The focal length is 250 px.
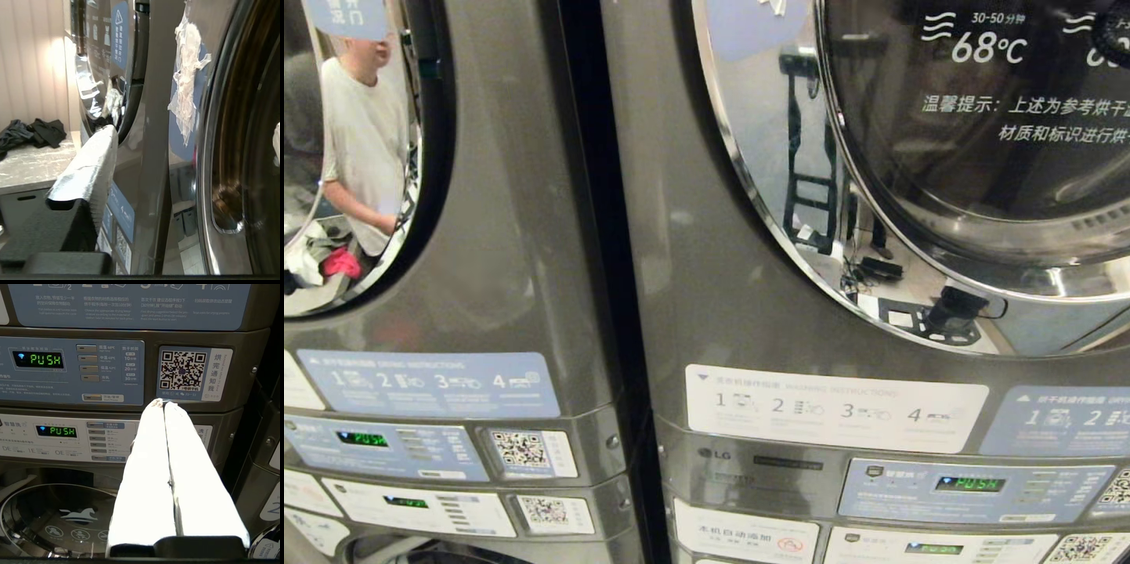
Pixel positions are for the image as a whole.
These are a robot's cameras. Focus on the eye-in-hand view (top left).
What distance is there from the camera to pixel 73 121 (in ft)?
5.16

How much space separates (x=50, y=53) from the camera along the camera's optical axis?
1.38 m

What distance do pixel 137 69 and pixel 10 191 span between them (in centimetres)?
97.3

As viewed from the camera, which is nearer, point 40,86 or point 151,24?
point 151,24

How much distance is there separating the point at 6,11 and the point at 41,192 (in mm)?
847

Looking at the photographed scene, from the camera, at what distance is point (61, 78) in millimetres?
1450

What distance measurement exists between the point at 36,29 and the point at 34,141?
55.7 centimetres

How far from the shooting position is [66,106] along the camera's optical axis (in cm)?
152.8

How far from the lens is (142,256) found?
0.53 meters

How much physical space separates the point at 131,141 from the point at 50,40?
1125 mm

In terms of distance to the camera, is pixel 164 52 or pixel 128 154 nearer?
pixel 164 52

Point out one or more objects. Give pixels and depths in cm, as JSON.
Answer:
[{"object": "grey counter", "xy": [3, 171], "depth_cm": 120.5}]

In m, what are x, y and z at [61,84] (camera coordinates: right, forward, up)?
(-0.423, 1.464, 0.304)

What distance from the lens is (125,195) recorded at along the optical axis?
0.53m

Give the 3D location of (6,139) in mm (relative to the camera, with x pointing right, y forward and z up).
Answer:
(-639, 1334, 1)

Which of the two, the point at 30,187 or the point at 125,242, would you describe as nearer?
the point at 125,242

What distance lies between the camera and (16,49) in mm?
1329

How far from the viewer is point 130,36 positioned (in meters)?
0.36
